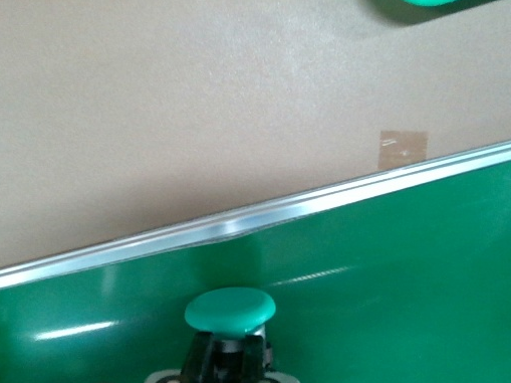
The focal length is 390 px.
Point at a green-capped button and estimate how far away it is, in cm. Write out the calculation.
Pixel: (229, 311)
Opposite edges: (185, 313), (274, 313)
Apparent size = 274 − 185 = 89 px
Physical size ≈ 3.8 cm
Distance = focal length × physical size / apparent size = 390 × 3.8 / 89 = 16.7 cm
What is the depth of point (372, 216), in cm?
17.8
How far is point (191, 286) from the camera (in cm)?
18.7
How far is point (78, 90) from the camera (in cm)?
22.4
